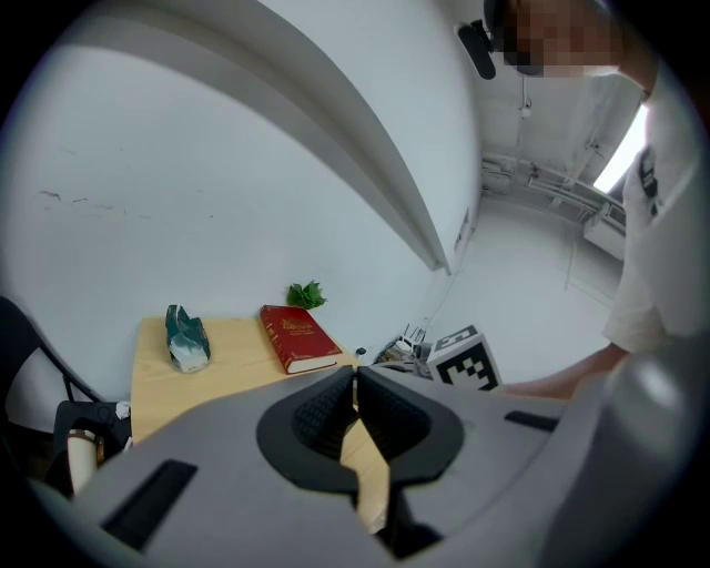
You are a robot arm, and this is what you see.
Which sits in front relative to the camera, the spot at pixel (227, 209) or the spot at pixel (343, 331)? Answer: The spot at pixel (227, 209).
What's the depth to the spot at pixel (374, 285)? Answer: 108.8 cm.
What's the range from the camera to the spot at pixel (482, 183)? Answer: 210.7 cm.
Measure how far the spot at pixel (292, 312) and the spot at pixel (449, 421) are from each other. Answer: 62.5 cm.
